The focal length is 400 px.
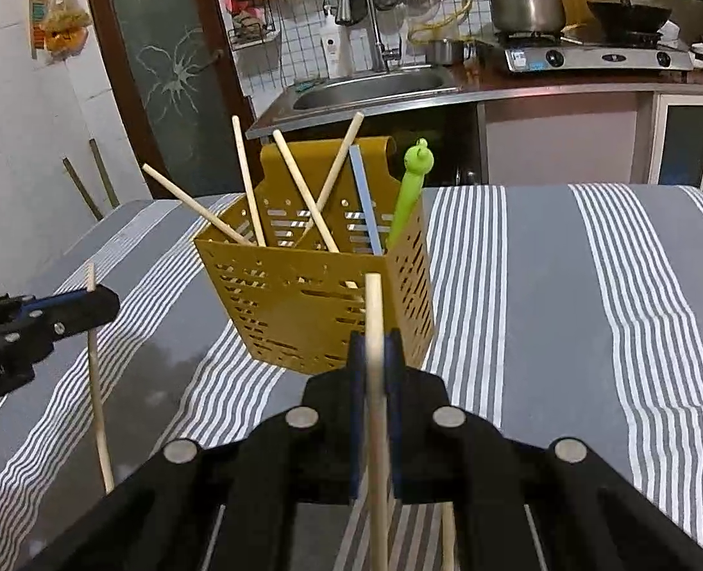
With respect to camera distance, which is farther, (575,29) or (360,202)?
(575,29)

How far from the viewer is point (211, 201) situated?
2.034ft

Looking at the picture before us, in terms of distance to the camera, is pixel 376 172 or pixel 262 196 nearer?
pixel 376 172

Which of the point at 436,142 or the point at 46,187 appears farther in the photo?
the point at 46,187

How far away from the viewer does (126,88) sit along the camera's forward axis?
1412 mm

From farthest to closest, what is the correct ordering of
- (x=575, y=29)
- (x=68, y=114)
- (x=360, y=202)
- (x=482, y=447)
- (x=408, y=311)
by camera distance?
(x=68, y=114) → (x=575, y=29) → (x=360, y=202) → (x=408, y=311) → (x=482, y=447)

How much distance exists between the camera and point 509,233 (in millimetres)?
404

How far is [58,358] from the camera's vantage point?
38.9 centimetres

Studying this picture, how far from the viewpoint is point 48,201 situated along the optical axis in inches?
51.41

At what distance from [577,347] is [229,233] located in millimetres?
287

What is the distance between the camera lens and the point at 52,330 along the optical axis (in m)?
0.144

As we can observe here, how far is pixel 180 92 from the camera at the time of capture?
144.7cm

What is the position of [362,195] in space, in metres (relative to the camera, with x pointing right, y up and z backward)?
(0.007, 0.061, -0.264)

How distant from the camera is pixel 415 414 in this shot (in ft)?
0.290

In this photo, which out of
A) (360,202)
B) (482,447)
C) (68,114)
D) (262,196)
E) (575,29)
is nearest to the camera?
(482,447)

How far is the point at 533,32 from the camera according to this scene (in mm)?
899

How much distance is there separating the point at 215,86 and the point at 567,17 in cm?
146.6

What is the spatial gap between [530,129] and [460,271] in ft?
2.703

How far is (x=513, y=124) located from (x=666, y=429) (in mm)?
966

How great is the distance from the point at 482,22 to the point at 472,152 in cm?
62.2

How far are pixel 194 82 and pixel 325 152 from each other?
1514mm

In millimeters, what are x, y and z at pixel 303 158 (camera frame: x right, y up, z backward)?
(-36, 93, -280)

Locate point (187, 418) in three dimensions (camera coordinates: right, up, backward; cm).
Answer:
(-14.0, -11.6, -30.5)
